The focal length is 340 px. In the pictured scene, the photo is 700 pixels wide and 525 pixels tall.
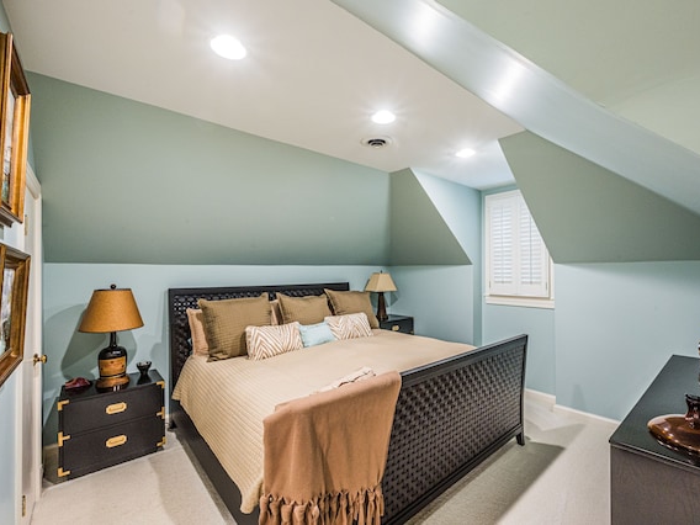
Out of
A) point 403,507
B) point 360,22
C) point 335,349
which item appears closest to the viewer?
point 360,22

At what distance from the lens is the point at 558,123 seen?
57.0 inches

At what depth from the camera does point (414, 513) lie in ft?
6.05

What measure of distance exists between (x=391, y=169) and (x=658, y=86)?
2813 mm

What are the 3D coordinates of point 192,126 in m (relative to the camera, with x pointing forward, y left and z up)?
(2.38, 1.07, 0.93)

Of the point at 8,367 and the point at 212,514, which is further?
the point at 212,514

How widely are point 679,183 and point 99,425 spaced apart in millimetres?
3666

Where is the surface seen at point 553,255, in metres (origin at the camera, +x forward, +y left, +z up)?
(3.27, -1.97, 0.07)

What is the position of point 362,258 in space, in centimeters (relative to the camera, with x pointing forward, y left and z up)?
(453, -18, 6)

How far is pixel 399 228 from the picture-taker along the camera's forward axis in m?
4.24

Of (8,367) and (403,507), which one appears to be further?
(403,507)

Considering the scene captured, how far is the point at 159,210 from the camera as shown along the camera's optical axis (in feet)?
8.98

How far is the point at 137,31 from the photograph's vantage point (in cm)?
150

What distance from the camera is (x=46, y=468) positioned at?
8.06 feet

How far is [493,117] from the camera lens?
224cm

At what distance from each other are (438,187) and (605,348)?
2.19m

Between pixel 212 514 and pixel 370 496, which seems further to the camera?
pixel 212 514

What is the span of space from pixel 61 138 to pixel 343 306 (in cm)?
265

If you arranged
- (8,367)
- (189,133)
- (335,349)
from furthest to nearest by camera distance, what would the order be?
(335,349), (189,133), (8,367)

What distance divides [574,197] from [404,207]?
1.71 metres

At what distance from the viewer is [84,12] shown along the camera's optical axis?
1.41 metres

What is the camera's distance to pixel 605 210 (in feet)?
8.72

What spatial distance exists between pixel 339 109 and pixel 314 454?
6.28ft
